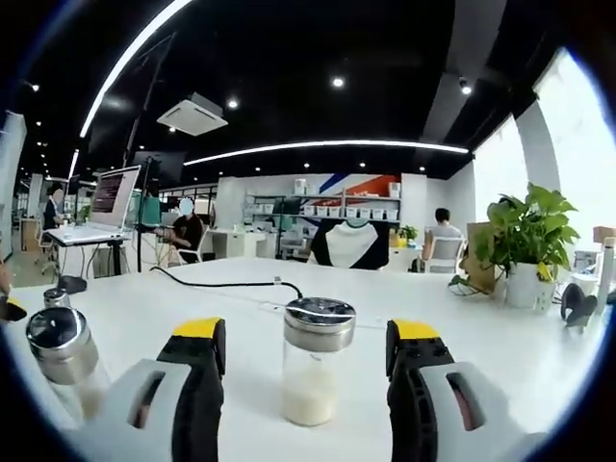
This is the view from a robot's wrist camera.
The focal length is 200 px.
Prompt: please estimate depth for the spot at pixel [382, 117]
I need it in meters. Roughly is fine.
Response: About 2.9 m

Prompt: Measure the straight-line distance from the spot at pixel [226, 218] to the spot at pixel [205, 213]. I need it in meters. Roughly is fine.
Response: About 0.7 m

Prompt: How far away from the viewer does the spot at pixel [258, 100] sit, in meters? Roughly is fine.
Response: About 2.8 m

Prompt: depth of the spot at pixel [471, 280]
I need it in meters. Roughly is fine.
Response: About 0.5 m

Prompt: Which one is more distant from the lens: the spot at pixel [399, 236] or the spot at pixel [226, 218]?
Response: The spot at pixel [226, 218]

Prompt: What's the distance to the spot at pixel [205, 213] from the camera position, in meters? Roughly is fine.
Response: About 5.3 m

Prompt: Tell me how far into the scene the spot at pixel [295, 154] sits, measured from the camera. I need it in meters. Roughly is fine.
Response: About 4.9 m

